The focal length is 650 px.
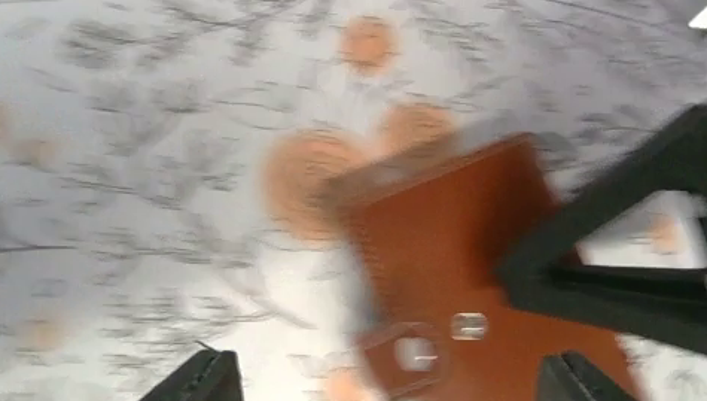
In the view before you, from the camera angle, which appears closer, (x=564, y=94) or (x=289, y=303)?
(x=289, y=303)

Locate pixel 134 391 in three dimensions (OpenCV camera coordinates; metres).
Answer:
(-0.065, 0.056, 0.198)

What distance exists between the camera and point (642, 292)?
0.608 ft

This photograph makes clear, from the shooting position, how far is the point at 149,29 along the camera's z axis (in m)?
0.215

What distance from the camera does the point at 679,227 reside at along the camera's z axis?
0.252m

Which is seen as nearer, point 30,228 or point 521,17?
point 30,228

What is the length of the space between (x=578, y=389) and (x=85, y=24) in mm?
192

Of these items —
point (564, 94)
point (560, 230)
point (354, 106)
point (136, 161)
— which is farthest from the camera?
point (564, 94)

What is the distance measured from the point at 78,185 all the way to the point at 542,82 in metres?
0.170

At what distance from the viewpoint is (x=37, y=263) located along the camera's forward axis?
19.6 cm

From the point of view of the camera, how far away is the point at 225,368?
0.087 m

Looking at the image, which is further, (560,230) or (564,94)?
(564,94)

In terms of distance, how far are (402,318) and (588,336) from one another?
6.6 cm

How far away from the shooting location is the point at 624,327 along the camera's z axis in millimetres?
180

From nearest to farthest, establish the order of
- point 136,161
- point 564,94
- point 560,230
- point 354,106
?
point 560,230
point 136,161
point 354,106
point 564,94

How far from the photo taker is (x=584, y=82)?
0.826 ft

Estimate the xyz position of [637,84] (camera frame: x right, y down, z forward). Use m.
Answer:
(0.118, -0.048, 0.258)

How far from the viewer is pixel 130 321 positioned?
200 mm

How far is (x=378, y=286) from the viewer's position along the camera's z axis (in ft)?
0.677

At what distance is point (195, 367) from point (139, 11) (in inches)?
6.38

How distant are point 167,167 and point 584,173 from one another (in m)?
0.153

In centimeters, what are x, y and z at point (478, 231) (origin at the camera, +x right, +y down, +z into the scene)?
(4.2, 1.0, 21.4)

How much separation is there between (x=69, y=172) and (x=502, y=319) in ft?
0.475
